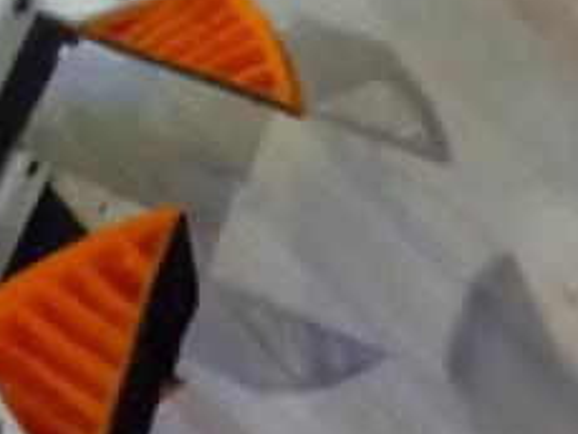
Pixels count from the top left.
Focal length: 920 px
In the real scene, the surface at (x=266, y=281) and the surface at (x=533, y=326) are separated by 13.9 centimeters, point to point.
In this image, the depth of the surface at (x=533, y=326) is roughly 41.8 centimeters.
The straight-line distance between the surface at (x=551, y=425) and the surface at (x=359, y=97) is 18.5 centimeters.
The depth of the surface at (x=289, y=273) is 47.4 centimeters.
The photo places the surface at (x=551, y=425) at a depth of 41.1 centimeters.
From where the picture was taken, the surface at (x=266, y=281) is about 47.9 centimeters away.
Relative to the camera, the surface at (x=281, y=357) sits at a depth of 47.1 centimeters.
From the lens, the surface at (x=495, y=155) is about 43.3 centimeters away.
